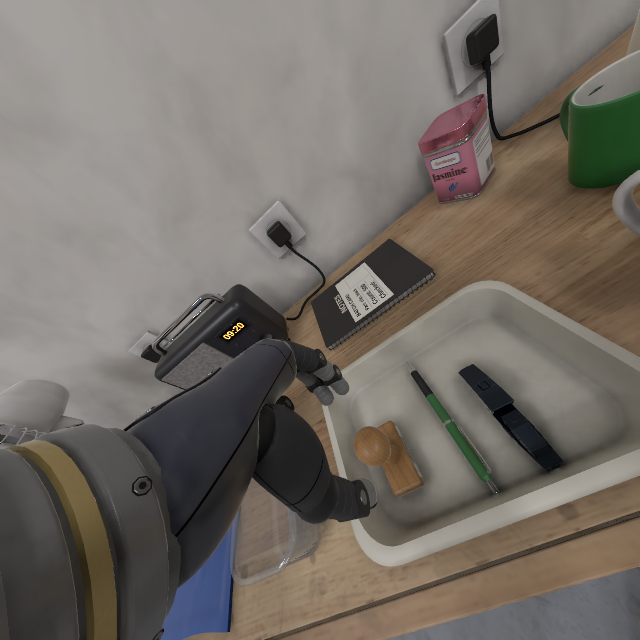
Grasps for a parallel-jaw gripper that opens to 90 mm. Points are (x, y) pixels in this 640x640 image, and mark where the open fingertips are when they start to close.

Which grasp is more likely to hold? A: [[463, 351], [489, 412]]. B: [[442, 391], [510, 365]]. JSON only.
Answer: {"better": "B", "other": "finger_hits_object"}

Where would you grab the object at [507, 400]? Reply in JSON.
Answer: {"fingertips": [[465, 402], [506, 381]]}

